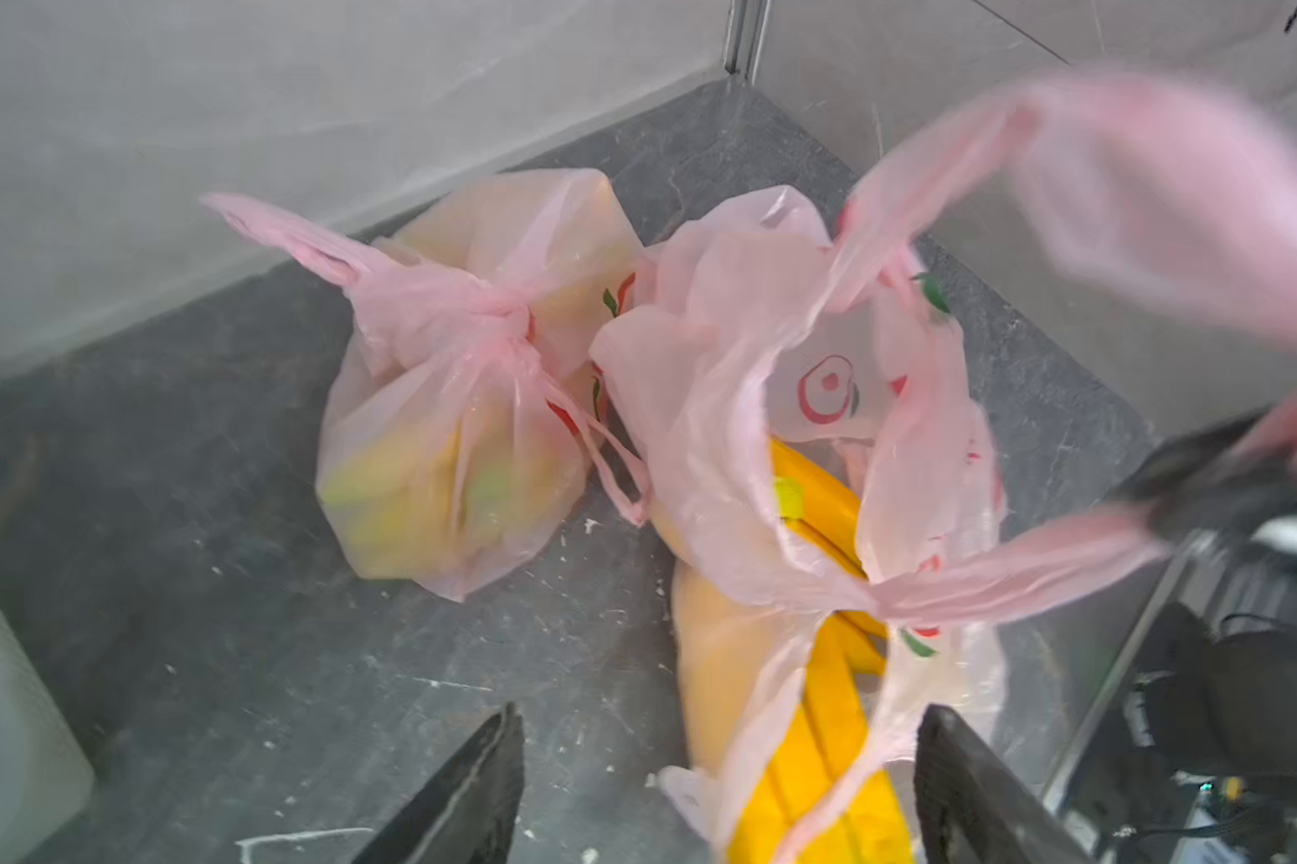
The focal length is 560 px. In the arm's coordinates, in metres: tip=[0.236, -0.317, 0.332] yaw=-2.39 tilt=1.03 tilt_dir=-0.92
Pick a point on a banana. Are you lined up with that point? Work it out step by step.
Banana: pixel (831, 778)
Spot straight below the gripper: (642, 788)
Error right in the picture ~ 0.088 m
Error up in the picture ~ 0.002 m
Picture right, in the arm's axes = (cos(yaw), sin(yaw)) = (cos(-2.39), sin(-2.39)) = (-0.731, -0.683)
Picture up, in the arm's axes = (-sin(yaw), cos(yaw)) = (0.683, -0.731)
Move = error right * picture right + error up * picture up = 0.088 * (-0.731, -0.683) + 0.002 * (0.683, -0.731) = (-0.063, -0.062) m
New position = tip + move = (0.236, -0.317) + (-0.063, -0.062) = (0.173, -0.379) m
Distance to move = sqrt((-0.063)**2 + (-0.062)**2) = 0.088 m
Lined up (within 0.02 m)? 0.088 >= 0.02, so no
